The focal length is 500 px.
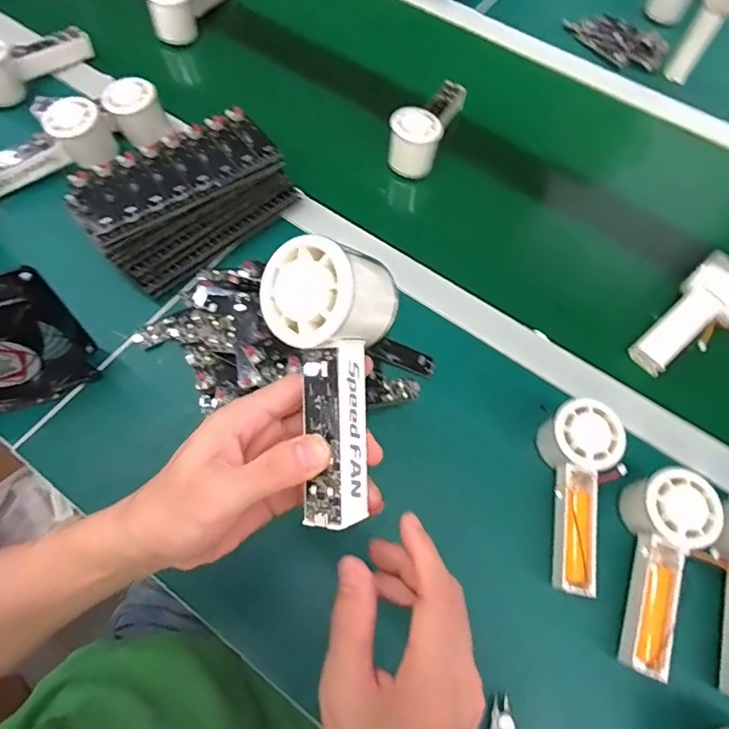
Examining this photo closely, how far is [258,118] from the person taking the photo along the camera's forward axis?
884 millimetres

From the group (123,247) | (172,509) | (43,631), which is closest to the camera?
(172,509)

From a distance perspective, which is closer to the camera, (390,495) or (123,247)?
(123,247)

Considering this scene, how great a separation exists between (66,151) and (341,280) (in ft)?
1.660

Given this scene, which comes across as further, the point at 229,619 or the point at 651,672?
the point at 229,619

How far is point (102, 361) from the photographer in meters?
0.493

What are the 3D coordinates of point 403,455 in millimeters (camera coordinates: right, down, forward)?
(43, 99, 556)

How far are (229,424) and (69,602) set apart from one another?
5.63 inches

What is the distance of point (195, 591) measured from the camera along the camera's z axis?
19.84 inches

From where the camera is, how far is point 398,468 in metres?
0.555

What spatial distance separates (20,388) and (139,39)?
1202 millimetres

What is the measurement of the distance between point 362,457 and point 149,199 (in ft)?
1.194

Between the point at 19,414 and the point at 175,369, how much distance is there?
13.9 centimetres

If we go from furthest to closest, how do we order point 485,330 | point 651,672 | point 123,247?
point 485,330 > point 123,247 > point 651,672

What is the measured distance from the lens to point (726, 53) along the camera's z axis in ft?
2.812

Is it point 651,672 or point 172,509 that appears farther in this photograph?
point 651,672

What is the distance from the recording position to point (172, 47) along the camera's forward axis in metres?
0.712

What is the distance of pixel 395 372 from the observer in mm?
491

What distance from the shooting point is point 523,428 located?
0.508 meters

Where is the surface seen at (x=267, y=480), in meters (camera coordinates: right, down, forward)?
(-0.048, 0.058, 0.255)

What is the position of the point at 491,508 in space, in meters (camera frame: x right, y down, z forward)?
(0.128, 0.144, 0.506)

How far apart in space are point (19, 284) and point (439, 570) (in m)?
0.383

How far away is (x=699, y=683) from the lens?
1.306 feet
